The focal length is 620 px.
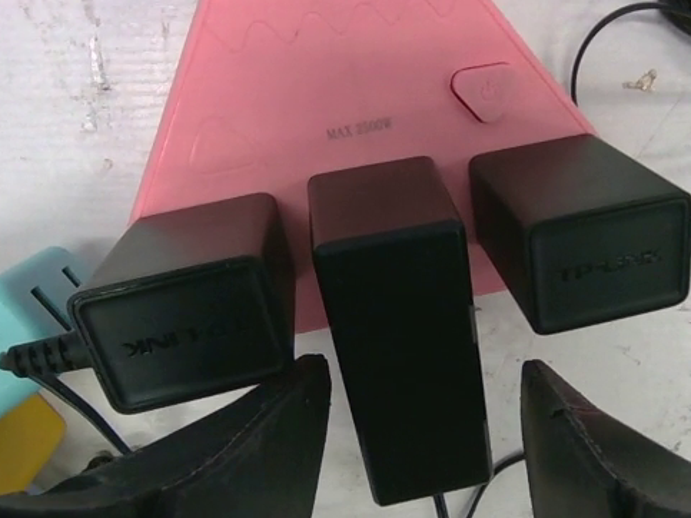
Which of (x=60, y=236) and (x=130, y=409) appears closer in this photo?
(x=130, y=409)

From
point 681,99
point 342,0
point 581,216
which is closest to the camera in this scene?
point 581,216

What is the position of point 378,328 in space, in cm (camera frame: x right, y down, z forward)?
(0.7, 1.4, 12.4)

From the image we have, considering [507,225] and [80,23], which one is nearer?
[507,225]

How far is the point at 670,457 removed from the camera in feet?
0.263

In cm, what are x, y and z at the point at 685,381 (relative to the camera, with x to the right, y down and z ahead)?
(12.3, 4.4, 20.6)

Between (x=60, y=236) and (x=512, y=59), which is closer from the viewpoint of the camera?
(x=512, y=59)

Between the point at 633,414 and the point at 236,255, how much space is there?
16.5 centimetres

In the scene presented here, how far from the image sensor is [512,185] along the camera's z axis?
0.423 feet

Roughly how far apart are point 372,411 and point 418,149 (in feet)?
0.205

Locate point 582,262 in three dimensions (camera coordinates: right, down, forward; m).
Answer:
(0.046, 0.001, 0.115)

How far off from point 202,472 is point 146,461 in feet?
0.039

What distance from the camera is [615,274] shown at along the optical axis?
0.380 ft

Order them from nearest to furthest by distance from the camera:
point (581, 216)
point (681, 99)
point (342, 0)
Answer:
point (581, 216)
point (342, 0)
point (681, 99)

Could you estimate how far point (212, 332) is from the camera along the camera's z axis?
0.118m

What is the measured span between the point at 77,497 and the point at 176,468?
1.5 centimetres

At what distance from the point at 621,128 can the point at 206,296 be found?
5.62 inches

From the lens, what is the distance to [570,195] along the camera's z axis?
0.391 ft

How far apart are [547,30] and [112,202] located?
0.459 feet

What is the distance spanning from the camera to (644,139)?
190 millimetres

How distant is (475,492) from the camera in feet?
0.708

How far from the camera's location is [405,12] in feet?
0.463

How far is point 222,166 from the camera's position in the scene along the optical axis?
0.496 ft
